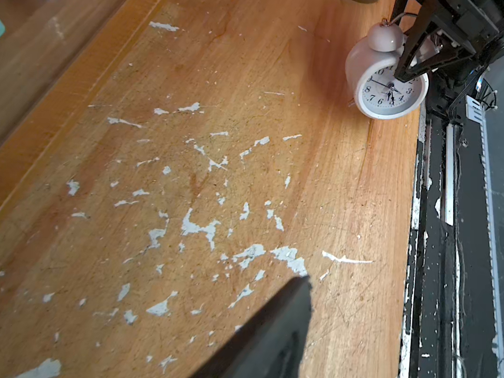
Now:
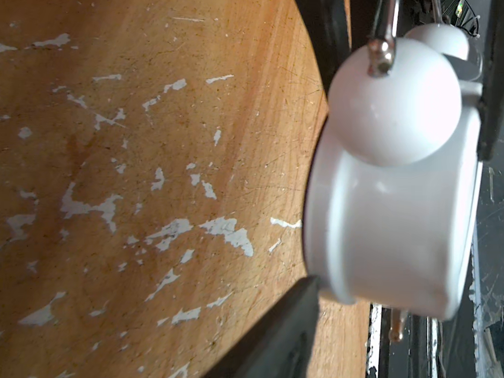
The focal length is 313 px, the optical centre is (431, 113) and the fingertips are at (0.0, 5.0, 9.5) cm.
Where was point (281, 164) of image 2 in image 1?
[332, 207]
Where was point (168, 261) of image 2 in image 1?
[246, 277]
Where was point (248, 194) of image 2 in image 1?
[307, 229]
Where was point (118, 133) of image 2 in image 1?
[222, 174]
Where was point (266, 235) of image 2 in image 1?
[318, 265]
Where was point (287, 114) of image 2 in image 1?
[339, 166]
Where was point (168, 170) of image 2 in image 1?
[252, 205]
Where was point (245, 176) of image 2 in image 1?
[305, 215]
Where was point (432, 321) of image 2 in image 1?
[456, 367]
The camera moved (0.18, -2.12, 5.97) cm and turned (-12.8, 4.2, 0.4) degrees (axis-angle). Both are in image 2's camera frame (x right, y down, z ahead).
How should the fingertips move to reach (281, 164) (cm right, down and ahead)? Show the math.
In image 1: (332, 207)
Lens distortion: small
Corrected for the turn = (332, 207) rotated by (12.8, -4.2, -0.4) degrees = (311, 137)
Disparity in x = 311 - 281 = 30 px
Pixels from centre = 311 - 431 = -120 px
Depth = (focal length · move right - pixels from centre · move ahead) / disparity = (313 · 0.18 - (-120) · 5.97) / 30 = (56.34 - (-716.4)) / 30 = 772.74 / 30 = 25.8 cm
Right of the camera ≈ -12.4 cm
Down from the camera ≈ 4.0 cm
From the fingertips = (right, down, depth) - fingertips = (-12.4, 4.0, 25.8) - (0.0, 5.0, 9.5) = (-12.4, -1.0, 16.3) cm
Would the fingertips close on that exact spot? no
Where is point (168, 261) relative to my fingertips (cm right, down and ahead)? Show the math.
In image 1: (246, 277)
Lens distortion: small
Corrected for the turn = (246, 277) rotated by (12.8, -4.2, -0.4) degrees = (232, 202)
Disparity in x = 232 - 168 = 64 px
Pixels from centre = 232 - 431 = -199 px
Depth = (focal length · move right - pixels from centre · move ahead) / disparity = (313 · 0.18 - (-199) · 5.97) / 64 = (56.34 - (-1188.03)) / 64 = 1244.37 / 64 = 19.4 cm
Right of the camera ≈ -16.4 cm
Down from the camera ≈ 8.7 cm
From the fingertips = (right, down, depth) - fingertips = (-16.4, 8.7, 19.4) - (0.0, 5.0, 9.5) = (-16.4, 3.7, 9.9) cm
Would the fingertips close on that exact spot? no
